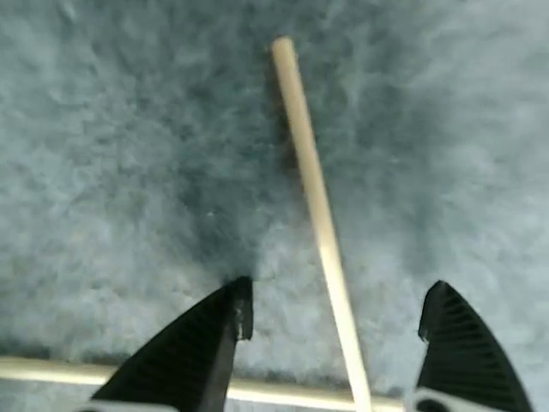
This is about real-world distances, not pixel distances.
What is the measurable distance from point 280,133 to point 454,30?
54 mm

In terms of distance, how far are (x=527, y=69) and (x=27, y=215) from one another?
5.93 inches

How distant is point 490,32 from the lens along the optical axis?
105mm

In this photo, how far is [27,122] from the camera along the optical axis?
10.7 cm

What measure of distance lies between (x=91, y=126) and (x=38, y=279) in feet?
0.17

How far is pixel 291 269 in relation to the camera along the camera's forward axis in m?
0.13

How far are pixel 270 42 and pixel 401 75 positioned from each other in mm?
37

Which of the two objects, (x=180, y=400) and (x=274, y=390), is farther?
(x=274, y=390)

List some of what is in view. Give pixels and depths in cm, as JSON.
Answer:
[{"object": "gray carpet", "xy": [129, 129], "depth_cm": 11.0}, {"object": "wooden chopstick", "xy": [312, 198], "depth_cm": 11.5}]

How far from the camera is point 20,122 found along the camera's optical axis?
0.349ft

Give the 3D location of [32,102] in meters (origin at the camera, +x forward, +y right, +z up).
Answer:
(0.105, -0.068, 0.028)

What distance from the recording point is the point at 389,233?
0.413 ft

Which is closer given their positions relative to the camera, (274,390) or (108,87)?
(108,87)

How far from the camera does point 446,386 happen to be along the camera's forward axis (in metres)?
0.08

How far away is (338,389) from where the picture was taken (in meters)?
0.15

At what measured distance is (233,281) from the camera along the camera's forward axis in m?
0.13

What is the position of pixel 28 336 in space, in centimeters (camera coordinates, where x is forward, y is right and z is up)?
(12.8, -8.4, -4.3)

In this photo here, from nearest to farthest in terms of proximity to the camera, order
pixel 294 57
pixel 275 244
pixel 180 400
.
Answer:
pixel 180 400, pixel 294 57, pixel 275 244
